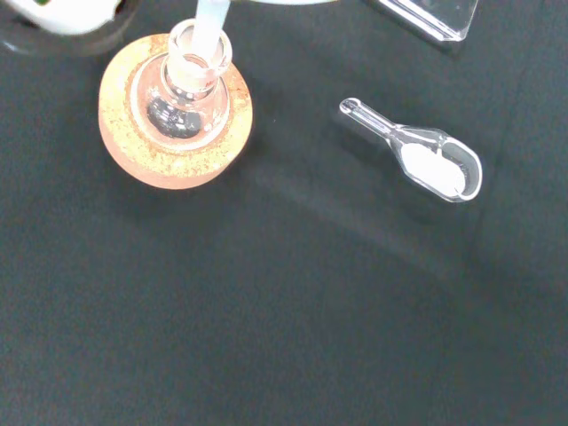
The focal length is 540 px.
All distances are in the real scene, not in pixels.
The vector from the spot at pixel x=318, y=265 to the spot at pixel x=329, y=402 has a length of seventy-eight millimetres.
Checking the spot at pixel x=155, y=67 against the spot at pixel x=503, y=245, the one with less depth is the spot at pixel x=155, y=67.
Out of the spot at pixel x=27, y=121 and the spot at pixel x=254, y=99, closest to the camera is the spot at pixel x=27, y=121.
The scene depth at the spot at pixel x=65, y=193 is two hundred eighty-three millimetres.
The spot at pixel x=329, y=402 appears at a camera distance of three hundred ten millimetres.
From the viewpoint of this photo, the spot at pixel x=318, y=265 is three hundred twenty-four millimetres away.
